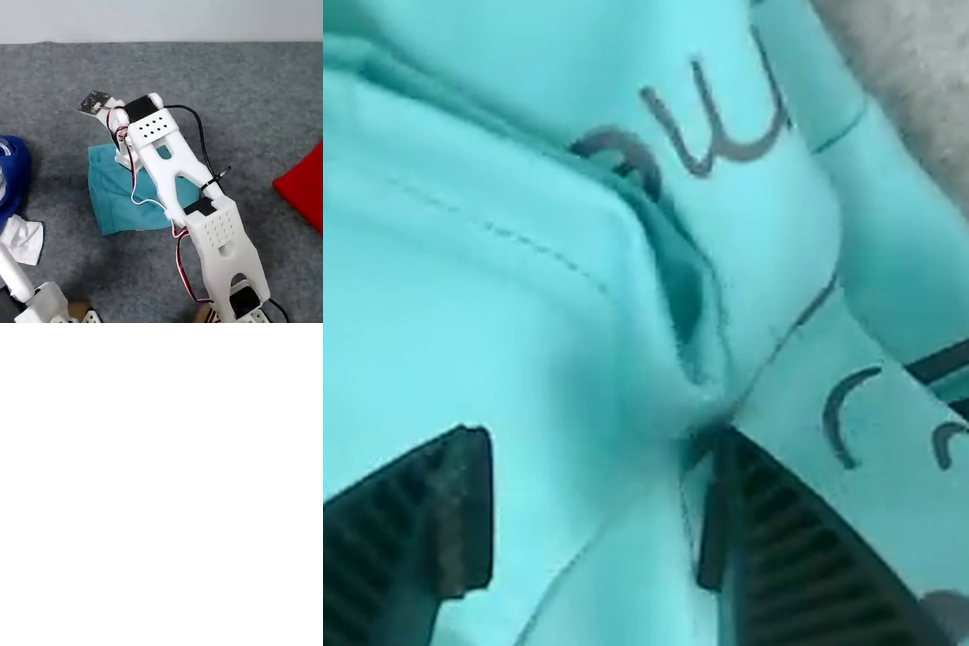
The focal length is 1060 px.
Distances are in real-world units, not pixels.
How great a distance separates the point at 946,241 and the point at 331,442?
0.087 metres

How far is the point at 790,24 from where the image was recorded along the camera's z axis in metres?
0.134

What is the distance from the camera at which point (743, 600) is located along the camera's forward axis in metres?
0.102

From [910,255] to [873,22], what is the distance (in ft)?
0.106

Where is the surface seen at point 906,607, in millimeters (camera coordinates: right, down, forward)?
(24, 26, 100)

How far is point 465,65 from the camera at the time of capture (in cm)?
12.6

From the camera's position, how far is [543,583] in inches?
6.10

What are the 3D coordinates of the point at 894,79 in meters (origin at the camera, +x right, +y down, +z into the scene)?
(0.034, -0.034, 0.149)

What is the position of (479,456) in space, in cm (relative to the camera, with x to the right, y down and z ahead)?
(-1.9, 1.5, 12.3)

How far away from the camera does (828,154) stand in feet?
0.453

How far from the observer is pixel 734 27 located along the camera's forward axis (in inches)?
4.74

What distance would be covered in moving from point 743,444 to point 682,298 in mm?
20

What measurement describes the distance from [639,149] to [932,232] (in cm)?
4.2

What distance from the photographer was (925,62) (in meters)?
0.149

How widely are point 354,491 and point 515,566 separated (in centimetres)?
4.6

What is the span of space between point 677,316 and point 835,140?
0.100ft

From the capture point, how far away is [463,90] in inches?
5.02

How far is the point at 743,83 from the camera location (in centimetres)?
12.3
